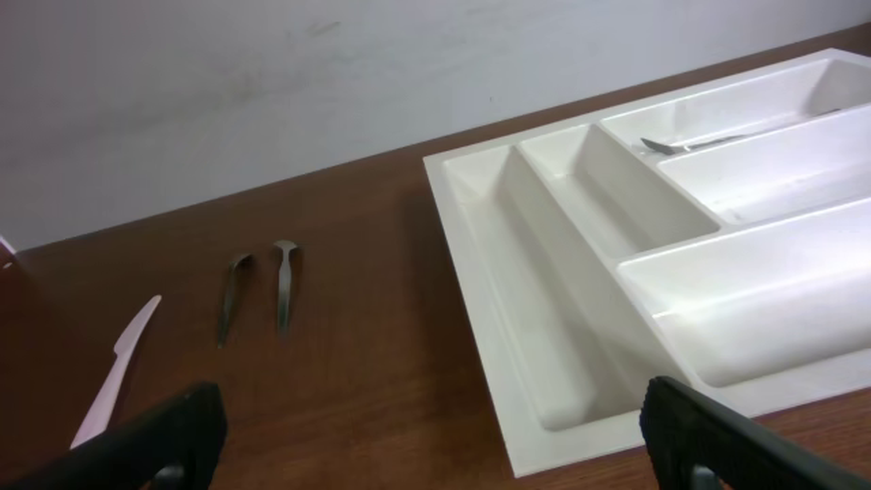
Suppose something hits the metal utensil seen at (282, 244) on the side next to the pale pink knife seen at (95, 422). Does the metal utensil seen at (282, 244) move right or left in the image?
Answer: right
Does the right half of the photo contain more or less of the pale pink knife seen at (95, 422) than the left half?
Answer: less
